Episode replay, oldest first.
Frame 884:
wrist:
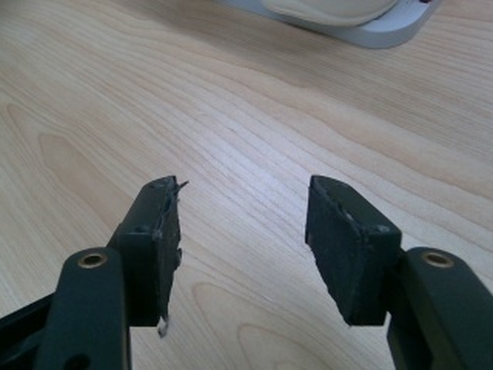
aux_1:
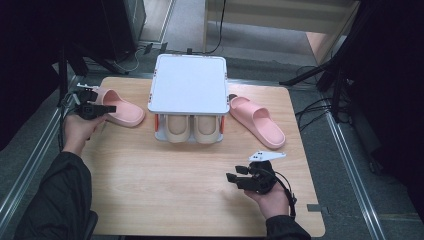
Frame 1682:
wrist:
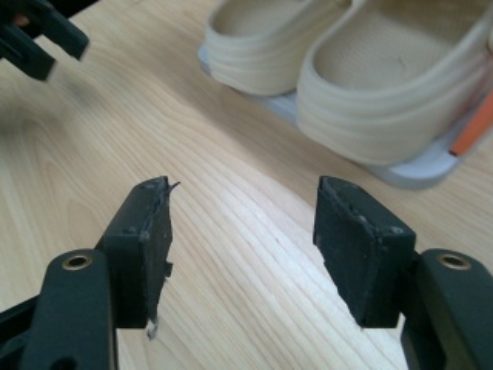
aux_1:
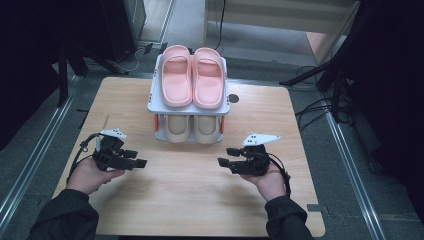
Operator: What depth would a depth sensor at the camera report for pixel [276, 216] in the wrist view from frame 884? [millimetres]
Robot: 173
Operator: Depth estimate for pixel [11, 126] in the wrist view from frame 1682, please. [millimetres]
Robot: 333
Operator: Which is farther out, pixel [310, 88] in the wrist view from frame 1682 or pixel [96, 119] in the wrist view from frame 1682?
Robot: pixel [96, 119] in the wrist view from frame 1682
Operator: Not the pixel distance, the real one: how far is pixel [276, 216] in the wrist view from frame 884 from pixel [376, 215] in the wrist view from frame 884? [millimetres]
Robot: 96
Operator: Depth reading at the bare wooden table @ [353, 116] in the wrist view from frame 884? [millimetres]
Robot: 191
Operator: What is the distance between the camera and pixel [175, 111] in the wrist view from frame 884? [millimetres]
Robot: 221
